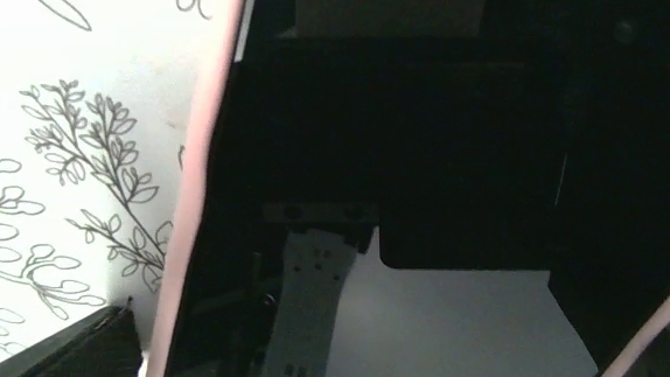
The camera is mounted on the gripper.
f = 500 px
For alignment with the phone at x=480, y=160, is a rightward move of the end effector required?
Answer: yes
